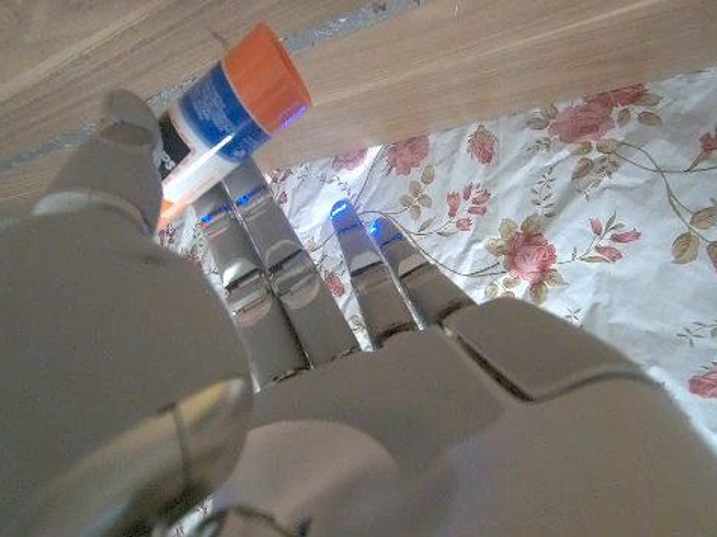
Question: depth from camera for the glue stick seen at [228, 109]
No need to be exact.
Answer: 10 cm

Question: How far is point [515, 187] from me, looking through this camera? No need to be exact.
Answer: 44 cm

Question: Length of the straight line joining point [458, 121] and the glue stick seen at [228, 109]? No need to be exact.
Answer: 40 cm

Question: Point [684, 136] to point [618, 273], how far? No need to be exact.
Answer: 14 cm

Question: the depth at point [661, 159]? No need to be exact.
Answer: 38 cm

